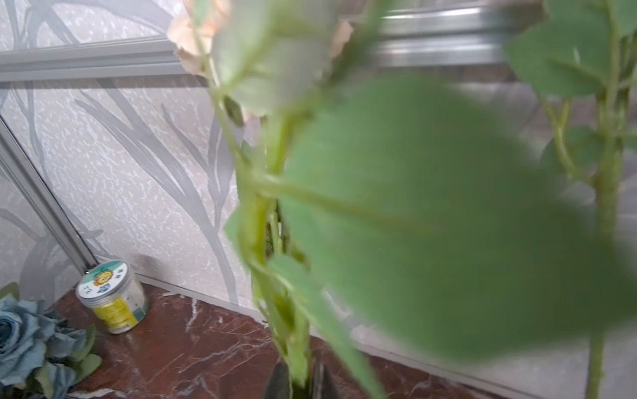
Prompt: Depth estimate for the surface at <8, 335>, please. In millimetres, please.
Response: 336 mm from the camera.

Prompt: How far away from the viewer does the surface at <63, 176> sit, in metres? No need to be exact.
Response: I'd estimate 0.51 m.

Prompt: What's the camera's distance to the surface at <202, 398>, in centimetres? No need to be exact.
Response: The camera is 40 cm from the surface at <202, 398>.

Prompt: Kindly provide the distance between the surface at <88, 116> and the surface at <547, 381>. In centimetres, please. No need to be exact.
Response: Looks like 68 cm.

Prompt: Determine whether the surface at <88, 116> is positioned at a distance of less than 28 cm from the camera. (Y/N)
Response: N.

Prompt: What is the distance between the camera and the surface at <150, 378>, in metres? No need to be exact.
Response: I'd estimate 0.42 m.

